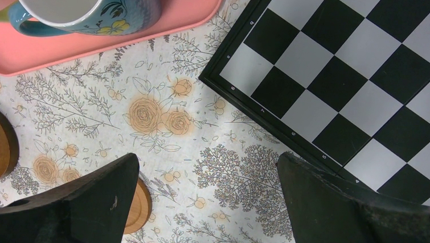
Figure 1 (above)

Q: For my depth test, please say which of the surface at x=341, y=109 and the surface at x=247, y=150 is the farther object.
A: surface at x=247, y=150
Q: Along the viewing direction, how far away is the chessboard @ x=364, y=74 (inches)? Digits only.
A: 8.3
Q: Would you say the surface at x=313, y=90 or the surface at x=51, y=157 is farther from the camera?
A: surface at x=51, y=157
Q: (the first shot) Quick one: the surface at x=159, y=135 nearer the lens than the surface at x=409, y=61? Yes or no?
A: no
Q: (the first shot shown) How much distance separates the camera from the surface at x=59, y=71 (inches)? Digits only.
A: 11.6
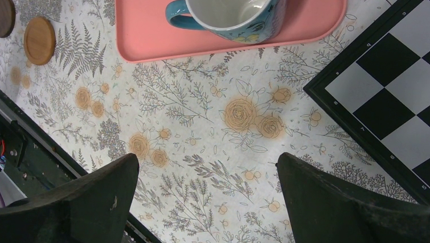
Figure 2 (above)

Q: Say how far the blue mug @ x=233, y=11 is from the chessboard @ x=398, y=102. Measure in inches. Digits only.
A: 7.5
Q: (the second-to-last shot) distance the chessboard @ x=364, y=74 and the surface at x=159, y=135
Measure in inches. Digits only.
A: 8.3
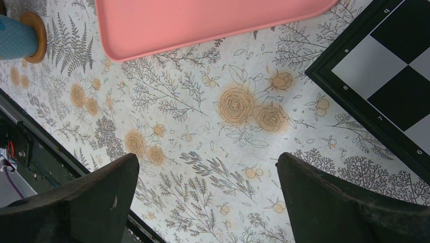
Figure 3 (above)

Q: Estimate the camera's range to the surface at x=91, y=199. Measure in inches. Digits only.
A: 3.5
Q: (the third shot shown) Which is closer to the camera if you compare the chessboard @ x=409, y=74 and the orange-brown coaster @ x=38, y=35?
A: chessboard
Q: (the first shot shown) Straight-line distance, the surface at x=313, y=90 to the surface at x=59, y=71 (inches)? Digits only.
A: 11.3
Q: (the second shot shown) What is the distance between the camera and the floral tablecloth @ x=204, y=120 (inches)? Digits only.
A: 13.1
